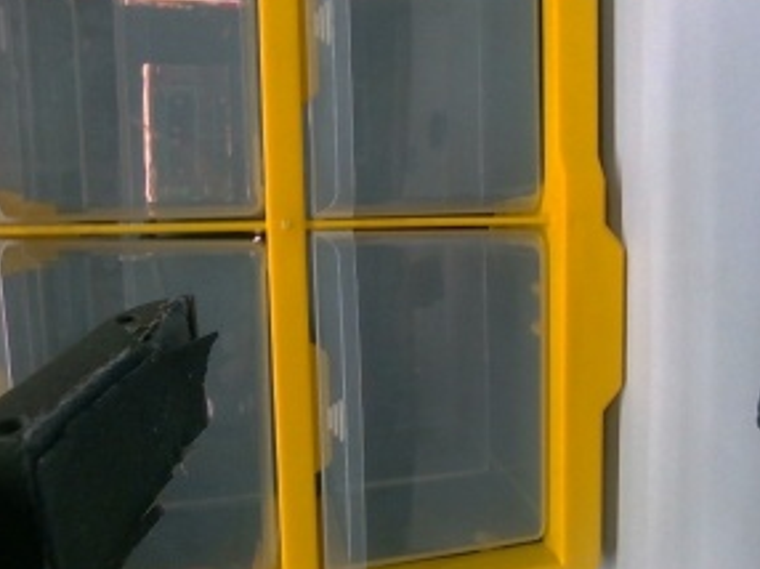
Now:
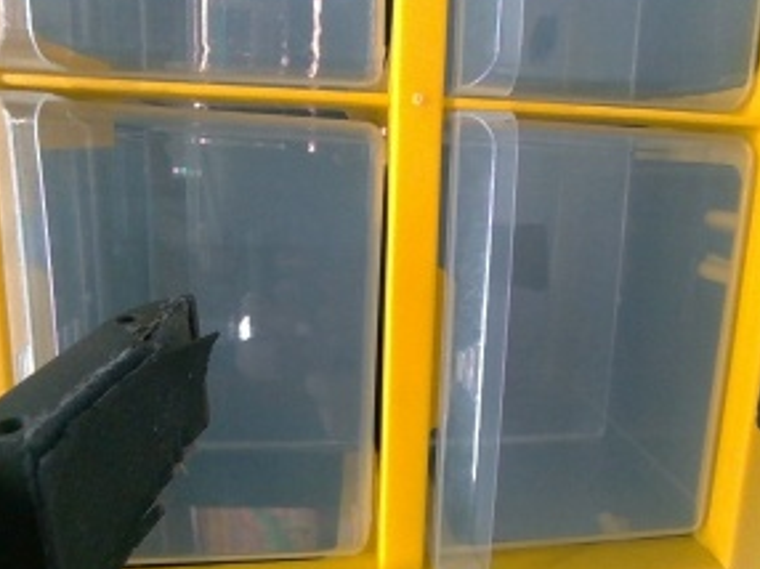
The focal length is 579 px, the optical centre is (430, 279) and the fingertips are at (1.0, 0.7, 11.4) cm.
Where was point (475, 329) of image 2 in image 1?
[339, 387]
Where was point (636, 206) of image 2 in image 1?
[469, 283]
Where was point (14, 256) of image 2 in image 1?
out of view
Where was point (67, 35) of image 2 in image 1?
[24, 197]
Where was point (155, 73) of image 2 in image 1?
[92, 217]
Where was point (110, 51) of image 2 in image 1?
[56, 205]
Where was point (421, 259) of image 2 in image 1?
[297, 338]
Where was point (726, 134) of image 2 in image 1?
[521, 230]
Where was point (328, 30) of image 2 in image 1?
[223, 178]
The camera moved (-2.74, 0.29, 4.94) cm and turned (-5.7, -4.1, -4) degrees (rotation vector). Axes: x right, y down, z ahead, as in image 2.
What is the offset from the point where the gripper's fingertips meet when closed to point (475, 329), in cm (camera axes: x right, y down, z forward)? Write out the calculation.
In image 1: (339, 387)
Lens distortion: small
Corrected for the turn = (339, 387) rotated by (5.7, 4.1, 4) degrees = (377, 323)
Shift in x = 377 - 475 = -98 px
Pixels from centre = 377 - 430 = -53 px
Depth = (focal length * move right - pixels from centre * move ahead) / shift = (579 * (-2.74) - (-53) * 4.94) / (-98) = (-1586.46 - (-261.82)) / (-98) = -1324.64 / (-98) = 13.5 cm
Right of the camera = (x - centre x) * depth / focal length = (475 - 430) * 13.5 / 579 = 1.0 cm
Down from the camera = (y - centre y) * depth / focal length = (329 - 279) * 13.5 / 579 = 1.2 cm
Offset = (right, down, depth) - fingertips = (1.0, 1.2, 13.5) - (1.0, 0.7, 11.4) = (0.0, 0.5, 2.1) cm
Would the fingertips close on that exact spot? no
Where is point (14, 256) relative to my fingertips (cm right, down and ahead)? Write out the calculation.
In image 1: out of view, so can't triangulate
Depth: about 12.3 cm
Right of the camera = (x - centre x) * depth / focal length = (14 - 430) * 12.3 / 579 = -8.8 cm
Down from the camera = (y - centre y) * depth / focal length = (256 - 279) * 12.3 / 579 = -0.5 cm
Offset = (right, down, depth) - fingertips = (-8.8, -0.5, 12.3) - (1.0, 0.7, 11.4) = (-9.8, -1.2, 0.9) cm
Would the fingertips close on that exact spot? no
